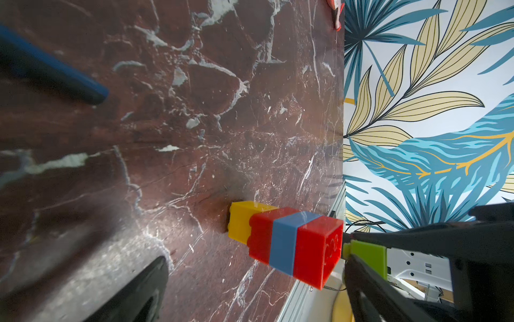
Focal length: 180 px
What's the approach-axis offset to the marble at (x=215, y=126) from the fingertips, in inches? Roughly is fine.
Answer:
approx. 4 inches
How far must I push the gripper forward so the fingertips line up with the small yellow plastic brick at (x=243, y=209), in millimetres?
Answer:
approx. 71 millimetres
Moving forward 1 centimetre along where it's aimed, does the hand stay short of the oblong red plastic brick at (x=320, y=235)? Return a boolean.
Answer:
true
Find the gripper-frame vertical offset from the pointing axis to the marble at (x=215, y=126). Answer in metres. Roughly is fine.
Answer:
0.04 metres up
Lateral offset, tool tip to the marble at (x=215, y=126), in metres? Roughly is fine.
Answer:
0.04 metres left
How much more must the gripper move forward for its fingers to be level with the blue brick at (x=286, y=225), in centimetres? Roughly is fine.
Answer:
approx. 3 centimetres
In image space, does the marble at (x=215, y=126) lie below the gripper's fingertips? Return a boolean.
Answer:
false
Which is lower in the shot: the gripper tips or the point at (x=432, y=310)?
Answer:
the point at (x=432, y=310)
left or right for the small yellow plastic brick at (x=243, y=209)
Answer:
left
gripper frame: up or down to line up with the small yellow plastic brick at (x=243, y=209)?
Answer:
down
